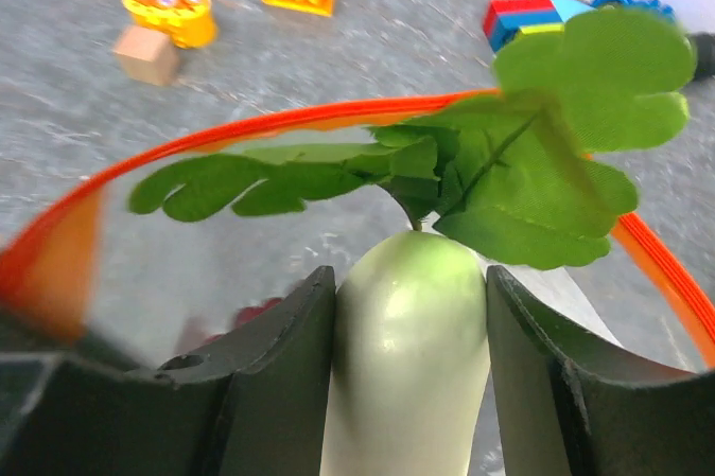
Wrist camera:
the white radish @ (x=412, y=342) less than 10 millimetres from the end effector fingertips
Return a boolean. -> false
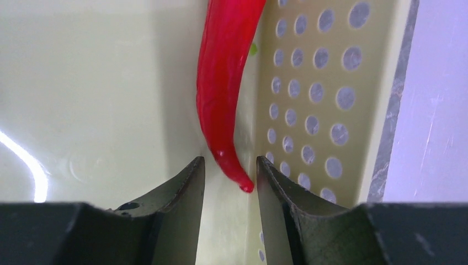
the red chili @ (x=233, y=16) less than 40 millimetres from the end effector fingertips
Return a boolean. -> false
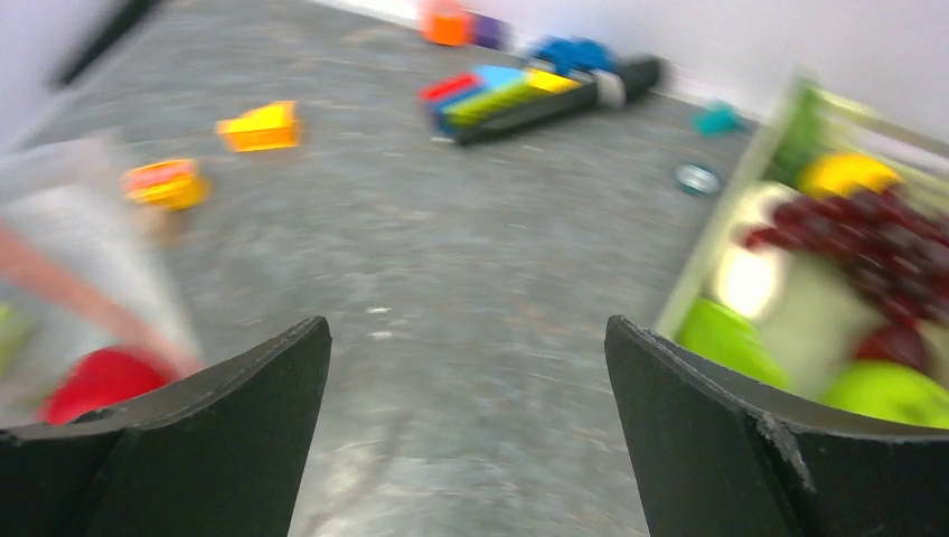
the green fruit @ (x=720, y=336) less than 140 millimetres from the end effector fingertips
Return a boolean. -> false
